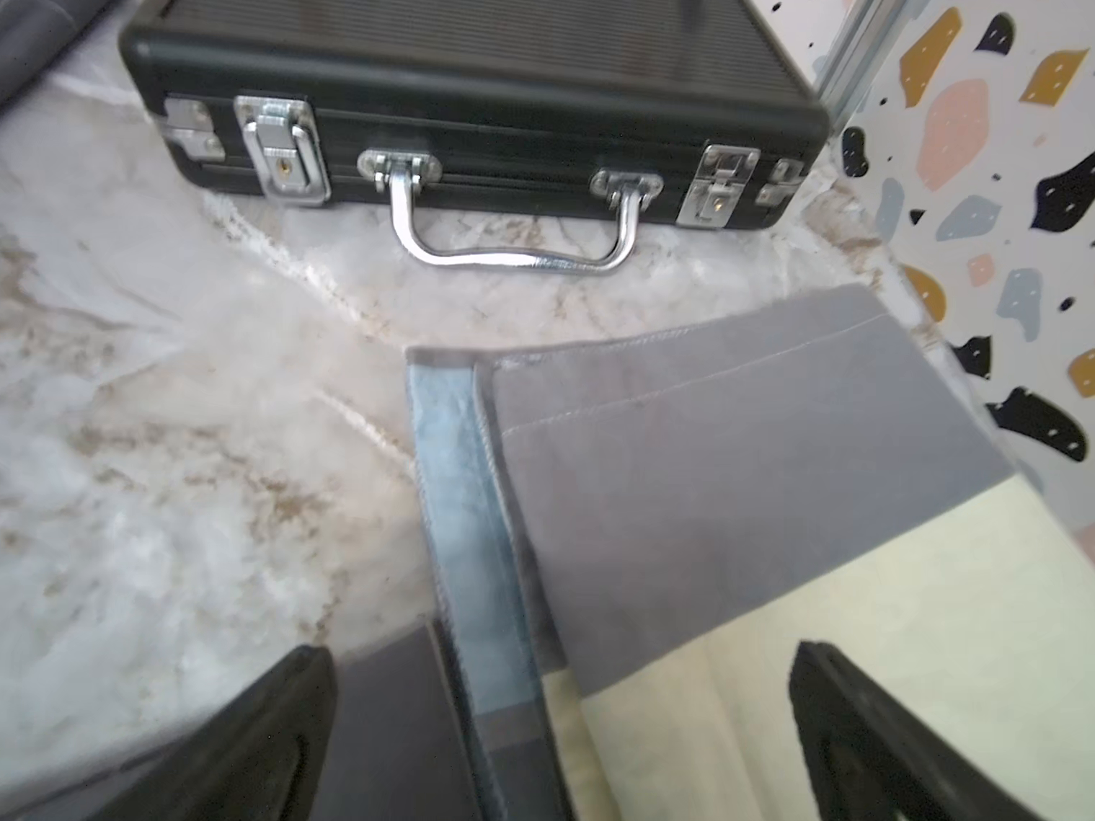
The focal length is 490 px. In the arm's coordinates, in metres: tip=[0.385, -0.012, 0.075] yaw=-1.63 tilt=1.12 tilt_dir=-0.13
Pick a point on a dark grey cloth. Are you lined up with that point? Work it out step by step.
Dark grey cloth: at (30, 6)
Going straight down, the gripper lands at: (546, 700)
Error right in the image ≈ -0.271 m
Error up in the image ≈ 0.271 m
Image right, in the arm's axes = (cos(yaw), sin(yaw)) = (cos(-1.63), sin(-1.63)) = (-0.059, -0.998)
Image up, in the arm's axes = (-sin(yaw), cos(yaw)) = (0.998, -0.059)
Move = error right * image right + error up * image up = -0.271 * (-0.059, -0.998) + 0.271 * (0.998, -0.059) = (0.286, 0.254) m
Target = tip + move = (0.385, -0.012) + (0.286, 0.254) = (0.671, 0.242) m
Distance to move = sqrt(0.286^2 + 0.254^2) = 0.383 m
Lined up (within 0.02 m)? 0.383 >= 0.02, so no
